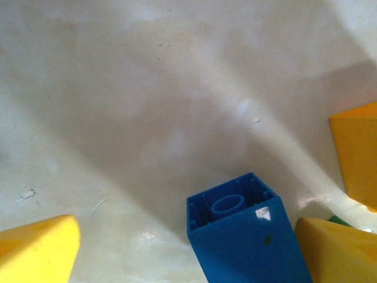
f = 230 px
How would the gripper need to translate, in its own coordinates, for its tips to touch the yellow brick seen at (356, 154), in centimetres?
right by 6.6, up by 2.9 and forward by 1.0
